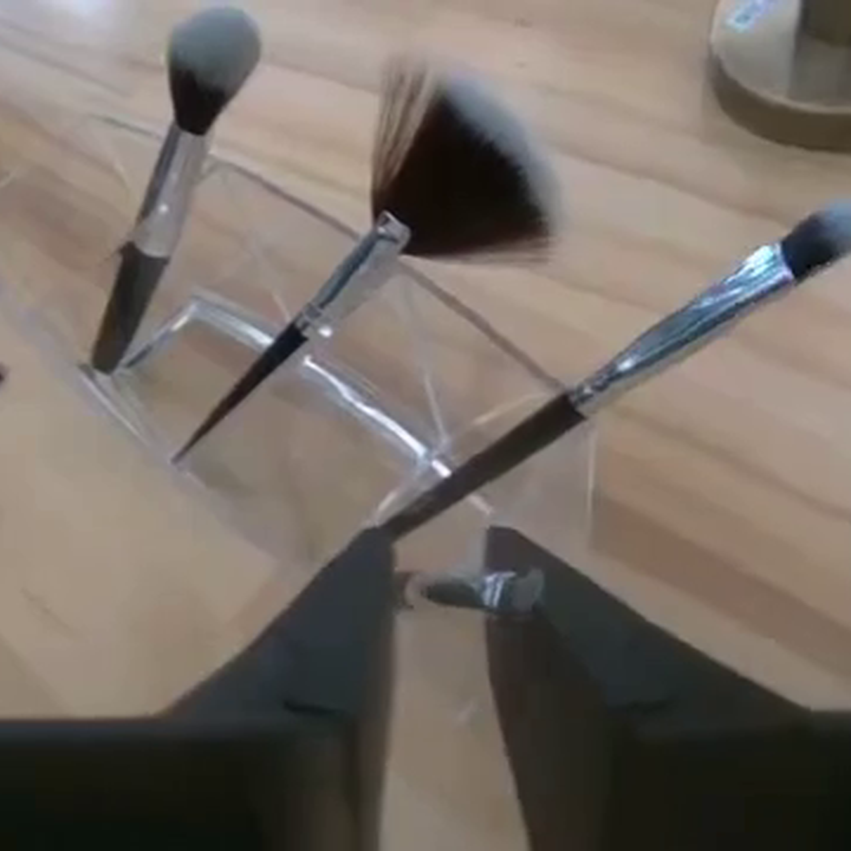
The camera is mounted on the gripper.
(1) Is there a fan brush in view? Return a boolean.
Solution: True
